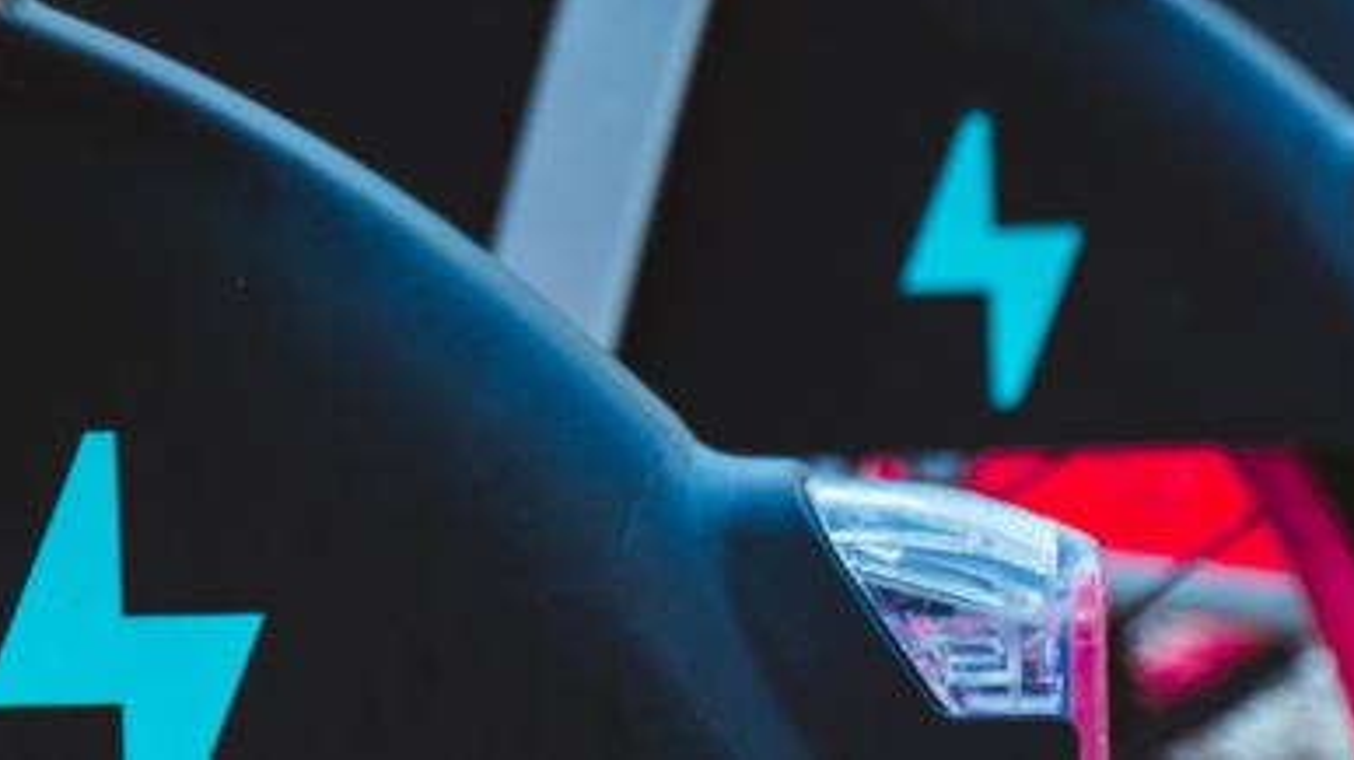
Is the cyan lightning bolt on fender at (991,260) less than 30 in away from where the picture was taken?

no

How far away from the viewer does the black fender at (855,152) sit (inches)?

approx. 44.9 in

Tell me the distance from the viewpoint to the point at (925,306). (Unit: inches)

approx. 44.6 in

